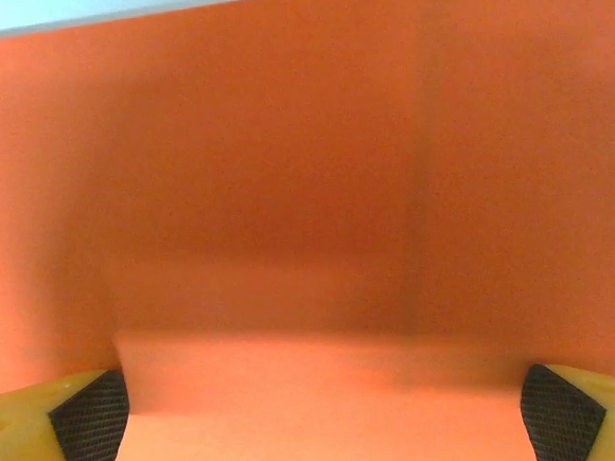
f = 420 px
distance camera to the point at (439, 201):
8 cm.
distance the point at (407, 46) to the point at (609, 131):
4 cm.
range the point at (513, 187) to the point at (363, 252):
3 cm.
